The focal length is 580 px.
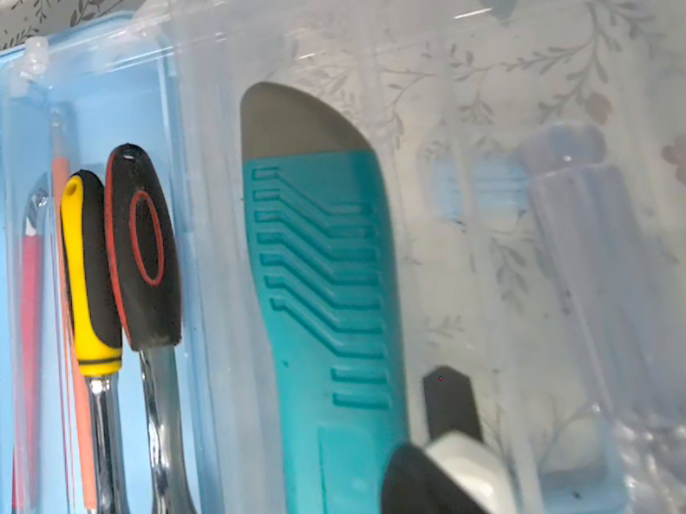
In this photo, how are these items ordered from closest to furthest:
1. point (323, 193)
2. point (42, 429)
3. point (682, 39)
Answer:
point (323, 193), point (682, 39), point (42, 429)

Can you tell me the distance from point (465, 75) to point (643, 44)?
5.8 centimetres

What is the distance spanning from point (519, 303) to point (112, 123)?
19.2 cm

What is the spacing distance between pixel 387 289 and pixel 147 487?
109mm

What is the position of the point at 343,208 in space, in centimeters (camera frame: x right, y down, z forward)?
(-0.1, -1.1, 14.7)

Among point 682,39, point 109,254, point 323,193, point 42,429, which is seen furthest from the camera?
point 42,429

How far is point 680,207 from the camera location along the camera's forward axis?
257 mm

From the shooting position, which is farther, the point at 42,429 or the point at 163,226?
the point at 42,429

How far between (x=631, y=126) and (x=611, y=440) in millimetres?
104

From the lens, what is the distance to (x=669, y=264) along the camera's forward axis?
25.7 centimetres

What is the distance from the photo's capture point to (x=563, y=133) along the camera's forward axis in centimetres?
26.0

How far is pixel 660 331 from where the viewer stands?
0.846 feet

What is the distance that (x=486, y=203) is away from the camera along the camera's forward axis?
26.4cm

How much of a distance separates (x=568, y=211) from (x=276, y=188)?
146 millimetres

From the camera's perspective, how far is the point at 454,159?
0.27m

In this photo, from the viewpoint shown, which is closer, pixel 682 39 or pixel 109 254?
pixel 109 254

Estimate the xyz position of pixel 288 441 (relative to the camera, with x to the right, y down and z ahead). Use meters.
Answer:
(-0.015, 0.040, 0.151)

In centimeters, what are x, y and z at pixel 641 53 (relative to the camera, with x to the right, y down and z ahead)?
(10.3, -7.3, 25.7)

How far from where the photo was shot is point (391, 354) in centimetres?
14.8

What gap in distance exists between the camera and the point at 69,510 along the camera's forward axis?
0.28m

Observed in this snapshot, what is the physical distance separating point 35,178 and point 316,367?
0.715 ft

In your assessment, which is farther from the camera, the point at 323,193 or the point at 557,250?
the point at 557,250

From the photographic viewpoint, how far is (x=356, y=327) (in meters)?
0.15
